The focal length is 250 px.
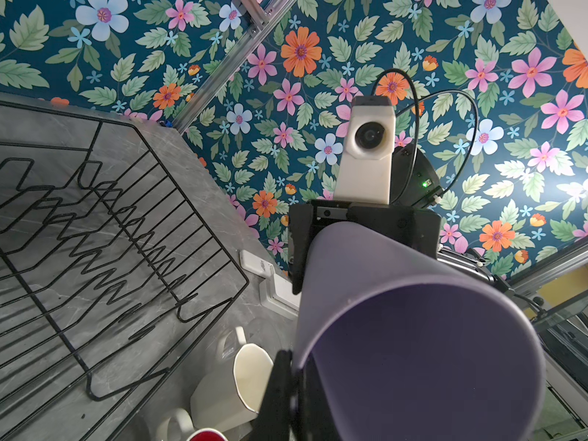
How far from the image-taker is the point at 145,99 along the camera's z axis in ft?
2.17

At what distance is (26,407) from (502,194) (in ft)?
3.22

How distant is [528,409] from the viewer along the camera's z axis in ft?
0.25

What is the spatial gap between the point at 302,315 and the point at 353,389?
56 mm

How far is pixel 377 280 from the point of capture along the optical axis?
0.235ft

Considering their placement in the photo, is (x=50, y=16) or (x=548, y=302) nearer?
(x=50, y=16)

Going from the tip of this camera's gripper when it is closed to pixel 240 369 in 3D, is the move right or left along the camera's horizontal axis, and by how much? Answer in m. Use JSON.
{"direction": "left", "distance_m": 0.078}

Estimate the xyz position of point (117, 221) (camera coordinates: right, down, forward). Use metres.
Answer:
(-0.304, 0.001, 0.427)

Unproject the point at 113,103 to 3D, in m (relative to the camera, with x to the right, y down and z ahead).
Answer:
(-0.433, -0.264, 0.599)

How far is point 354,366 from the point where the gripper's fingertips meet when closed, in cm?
5.1

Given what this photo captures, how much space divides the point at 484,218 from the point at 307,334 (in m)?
0.83

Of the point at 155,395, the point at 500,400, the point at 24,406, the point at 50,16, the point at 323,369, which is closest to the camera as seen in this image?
the point at 500,400

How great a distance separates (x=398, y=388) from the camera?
0.11 metres

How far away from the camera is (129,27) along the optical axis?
0.49 meters

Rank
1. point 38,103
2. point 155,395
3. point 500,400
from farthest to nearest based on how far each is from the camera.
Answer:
point 38,103, point 155,395, point 500,400

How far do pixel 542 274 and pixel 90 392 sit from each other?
39.60 inches

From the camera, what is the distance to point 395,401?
0.11 metres

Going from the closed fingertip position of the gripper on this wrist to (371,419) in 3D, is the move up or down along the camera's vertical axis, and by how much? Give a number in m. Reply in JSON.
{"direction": "down", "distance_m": 0.029}

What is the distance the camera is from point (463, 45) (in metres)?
0.63

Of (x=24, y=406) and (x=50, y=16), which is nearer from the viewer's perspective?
(x=24, y=406)

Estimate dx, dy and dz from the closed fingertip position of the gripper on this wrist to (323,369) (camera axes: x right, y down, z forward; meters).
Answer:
(0.015, 0.019, 0.030)

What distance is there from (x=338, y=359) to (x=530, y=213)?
0.84 metres

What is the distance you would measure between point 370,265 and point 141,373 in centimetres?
38.5

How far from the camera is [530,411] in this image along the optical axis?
0.07 metres

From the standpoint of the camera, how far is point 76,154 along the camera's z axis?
0.45m

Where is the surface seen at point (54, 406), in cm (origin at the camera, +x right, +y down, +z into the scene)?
(-24.8, 18.1, 25.5)

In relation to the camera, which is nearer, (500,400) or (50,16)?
(500,400)
